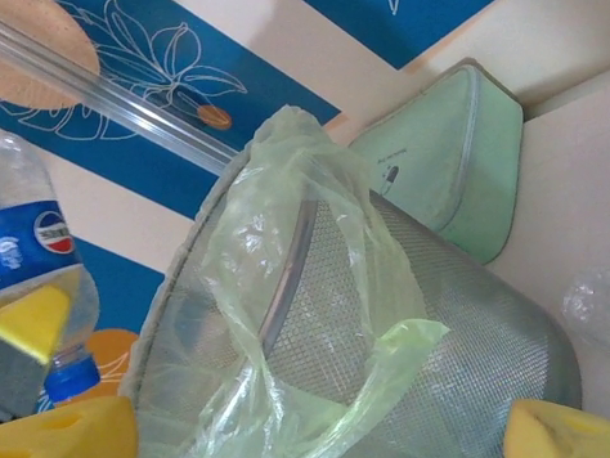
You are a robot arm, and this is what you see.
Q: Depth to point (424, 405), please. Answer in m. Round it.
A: Depth: 0.31 metres.
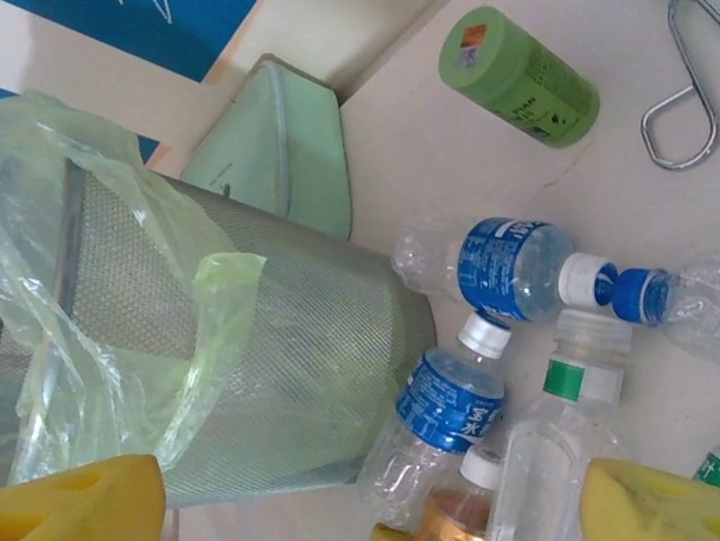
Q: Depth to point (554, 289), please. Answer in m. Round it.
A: Depth: 0.32 metres.
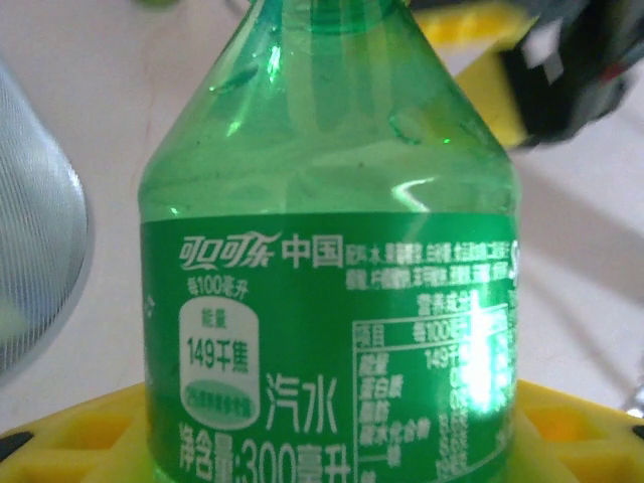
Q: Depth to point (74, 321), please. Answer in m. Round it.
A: Depth: 0.24 metres.
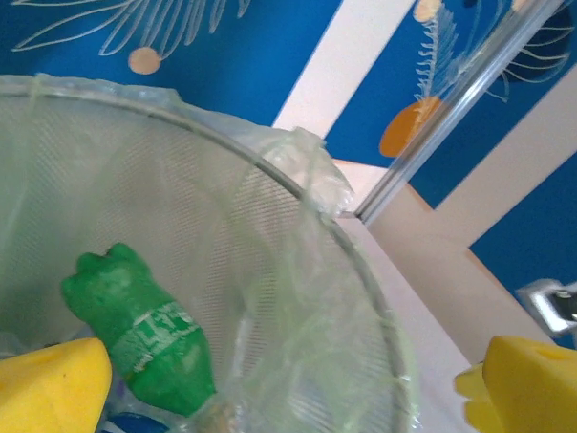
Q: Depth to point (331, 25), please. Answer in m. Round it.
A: Depth: 0.54 metres.
